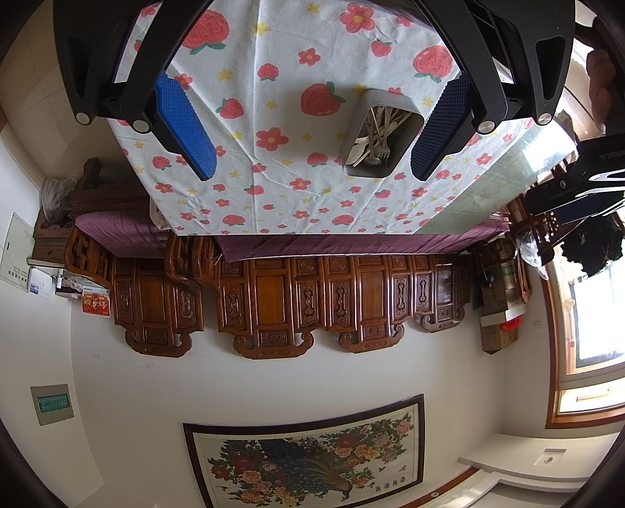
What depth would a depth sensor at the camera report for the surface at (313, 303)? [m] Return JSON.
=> {"estimate_m": 1.55}
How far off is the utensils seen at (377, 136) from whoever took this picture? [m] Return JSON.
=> {"estimate_m": 0.46}
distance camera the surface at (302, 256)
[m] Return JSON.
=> {"estimate_m": 1.52}
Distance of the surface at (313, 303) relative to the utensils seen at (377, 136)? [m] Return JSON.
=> {"estimate_m": 1.26}
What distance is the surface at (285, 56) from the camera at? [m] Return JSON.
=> {"estimate_m": 0.29}
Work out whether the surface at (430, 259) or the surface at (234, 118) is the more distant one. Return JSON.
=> {"estimate": "surface at (430, 259)"}
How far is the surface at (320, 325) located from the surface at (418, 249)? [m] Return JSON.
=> {"estimate_m": 0.88}
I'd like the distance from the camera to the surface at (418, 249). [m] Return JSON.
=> {"estimate_m": 1.63}
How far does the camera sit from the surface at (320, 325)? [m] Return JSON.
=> {"estimate_m": 1.54}
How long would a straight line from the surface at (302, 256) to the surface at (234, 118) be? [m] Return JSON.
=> {"estimate_m": 1.16}
